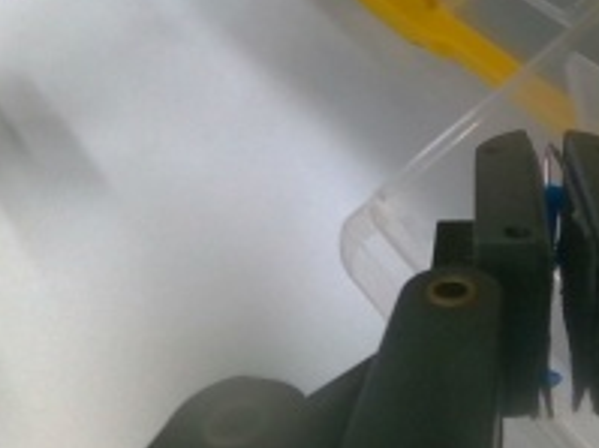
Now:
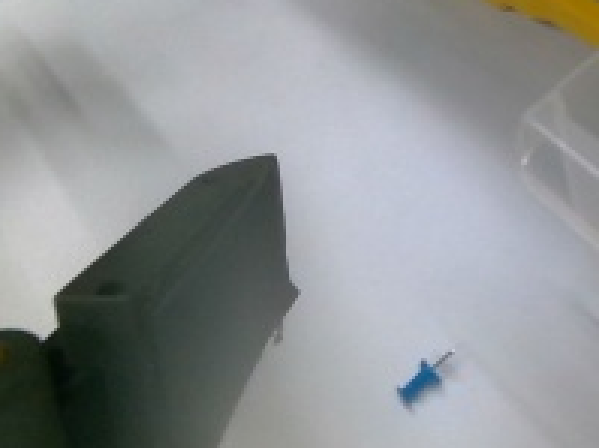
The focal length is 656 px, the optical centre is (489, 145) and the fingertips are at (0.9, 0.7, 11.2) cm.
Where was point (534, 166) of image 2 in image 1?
[352, 262]
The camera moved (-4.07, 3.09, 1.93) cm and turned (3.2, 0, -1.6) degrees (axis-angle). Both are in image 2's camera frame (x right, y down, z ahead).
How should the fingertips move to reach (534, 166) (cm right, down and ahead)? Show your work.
In image 1: (352, 262)
Lens distortion: small
With the camera's turn undone = (352, 262) rotated by (-3.2, 0, 1.6) degrees = (347, 296)
Parallax in x = 347 − 534 = -187 px
Pixels from centre = 347 − 489 = -142 px
Depth = (focal length × move right − pixels from centre × move ahead) ÷ parallax = (656 × (-4.07) − (-142) × 1.93) ÷ (-187) = (-2669.92 − (-274.06)) ÷ (-187) = -2395.86 ÷ (-187) = 12.8 cm
Right of the camera = (x − centre x) × depth ÷ focal length = (534 − 489) × 12.8 ÷ 656 = 0.9 cm
Down from the camera = (y − centre y) × depth ÷ focal length = (166 − 145) × 12.8 ÷ 656 = 0.4 cm
From the fingertips = (right, down, depth) − fingertips = (0.9, 0.4, 12.8) − (0.9, 0.7, 11.2) = (0.0, -0.3, 1.6) cm
Between the fingers? no
